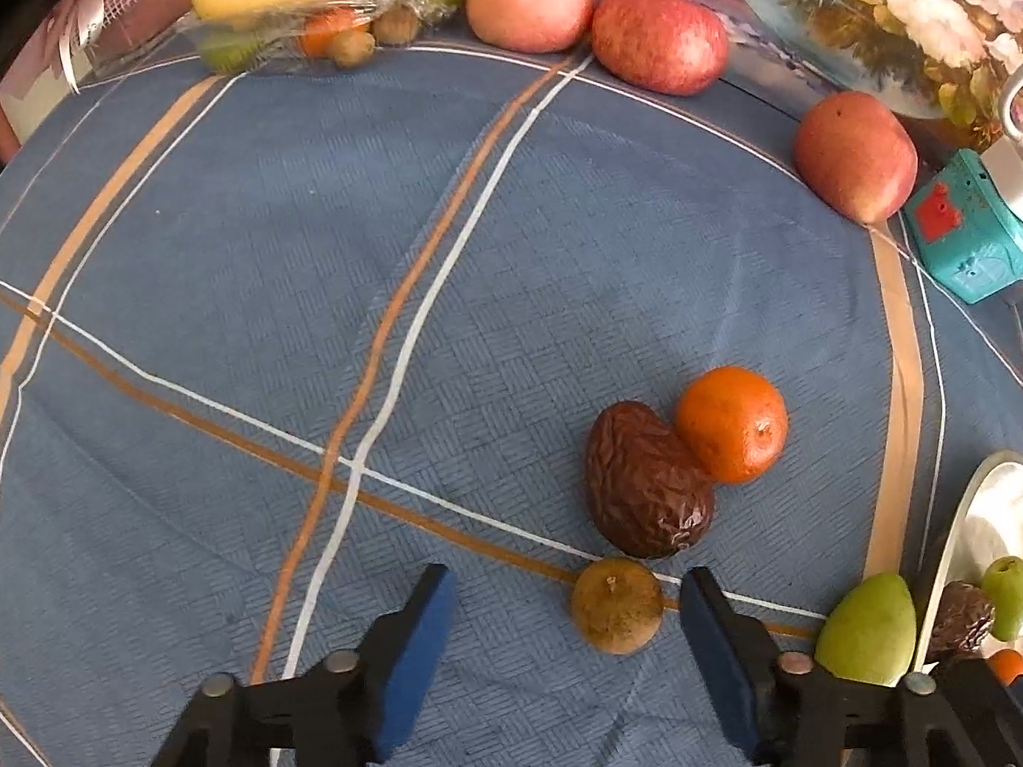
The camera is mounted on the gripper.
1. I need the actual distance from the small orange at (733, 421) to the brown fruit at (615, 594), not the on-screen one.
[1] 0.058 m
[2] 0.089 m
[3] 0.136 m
[1] 0.058 m
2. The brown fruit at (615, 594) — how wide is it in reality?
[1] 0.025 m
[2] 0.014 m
[1] 0.025 m
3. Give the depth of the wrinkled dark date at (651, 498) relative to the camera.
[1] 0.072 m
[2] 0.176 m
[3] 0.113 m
[3] 0.113 m
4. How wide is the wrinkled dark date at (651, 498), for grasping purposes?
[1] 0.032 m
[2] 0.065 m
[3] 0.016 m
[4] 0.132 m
[1] 0.032 m
